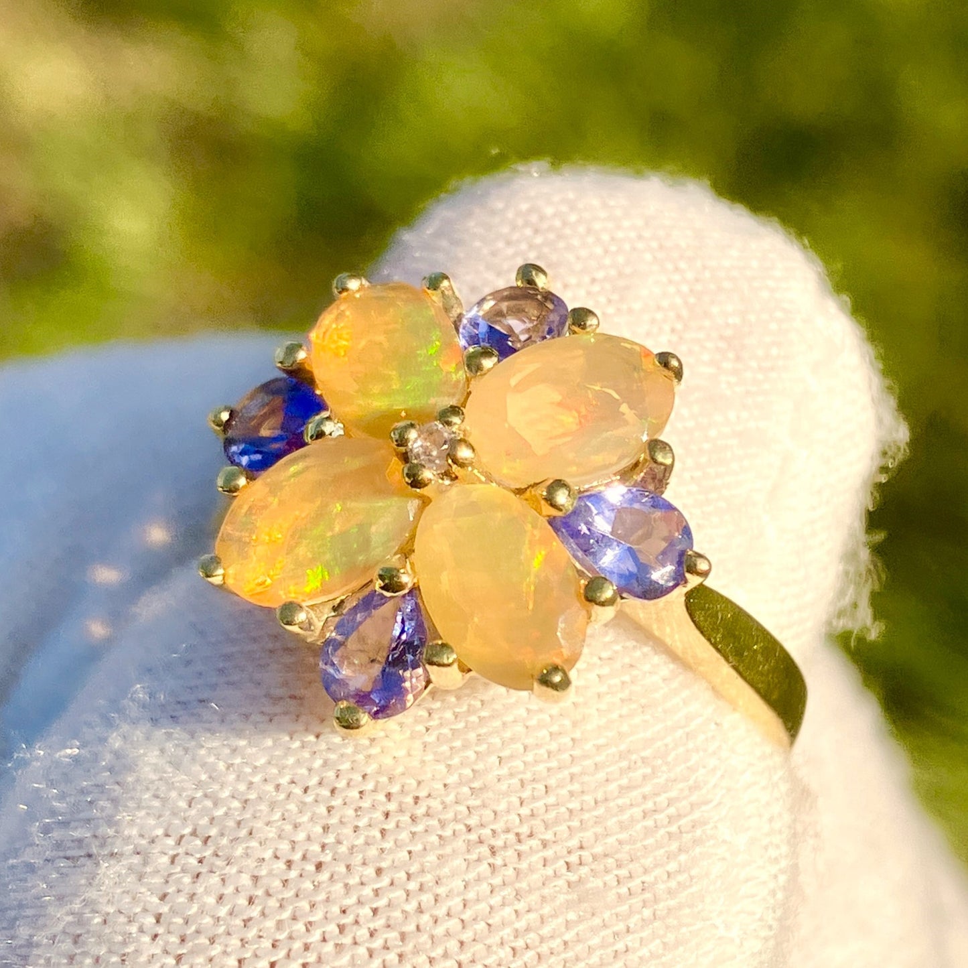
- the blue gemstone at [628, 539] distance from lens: 4.7 centimetres
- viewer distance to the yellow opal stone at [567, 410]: 4.7 centimetres
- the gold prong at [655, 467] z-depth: 4.8 centimetres
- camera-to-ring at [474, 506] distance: 4.6 centimetres
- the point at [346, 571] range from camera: 4.7 centimetres
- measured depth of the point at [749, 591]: 5.4 centimetres
